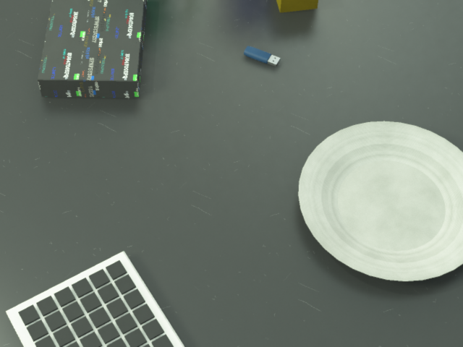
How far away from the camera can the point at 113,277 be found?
0.852 m

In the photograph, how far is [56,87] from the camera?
3.254 ft

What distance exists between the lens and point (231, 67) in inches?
40.89

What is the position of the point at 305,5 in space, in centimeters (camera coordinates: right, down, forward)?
(9.5, -21.5, 109.0)

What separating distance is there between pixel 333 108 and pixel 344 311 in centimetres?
26.2

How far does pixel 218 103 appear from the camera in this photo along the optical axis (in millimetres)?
1006

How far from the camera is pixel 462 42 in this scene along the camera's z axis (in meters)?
1.070

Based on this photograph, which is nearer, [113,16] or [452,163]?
[452,163]

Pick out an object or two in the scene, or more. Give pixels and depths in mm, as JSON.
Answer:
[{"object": "plate", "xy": [386, 200], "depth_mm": 926}, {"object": "plug", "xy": [261, 56], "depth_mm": 1038}]

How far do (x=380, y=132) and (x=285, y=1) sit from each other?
22.9 centimetres

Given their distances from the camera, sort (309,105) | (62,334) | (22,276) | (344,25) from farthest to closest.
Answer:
(344,25)
(309,105)
(22,276)
(62,334)

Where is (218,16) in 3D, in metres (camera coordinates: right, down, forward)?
(-0.017, -0.200, 1.088)

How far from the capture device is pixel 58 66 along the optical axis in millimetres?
993

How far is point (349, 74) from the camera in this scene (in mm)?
1035

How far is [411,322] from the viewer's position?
0.848 metres

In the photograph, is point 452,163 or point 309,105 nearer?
point 452,163

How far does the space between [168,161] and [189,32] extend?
0.200 meters

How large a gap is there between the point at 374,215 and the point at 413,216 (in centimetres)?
4.2
